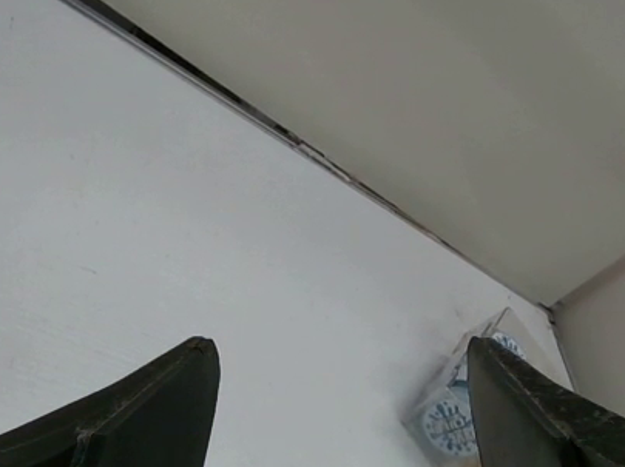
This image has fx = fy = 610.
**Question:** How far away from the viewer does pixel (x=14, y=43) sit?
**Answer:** 50.1 centimeters

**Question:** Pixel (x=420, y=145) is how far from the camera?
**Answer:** 76.2 centimeters

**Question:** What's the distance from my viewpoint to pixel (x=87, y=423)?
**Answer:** 9.1 centimeters

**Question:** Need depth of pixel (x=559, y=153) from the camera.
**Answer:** 78.2 centimeters

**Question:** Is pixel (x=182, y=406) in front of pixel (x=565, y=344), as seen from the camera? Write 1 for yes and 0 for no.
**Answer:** 1

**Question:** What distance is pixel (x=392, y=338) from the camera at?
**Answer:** 60.7 centimeters

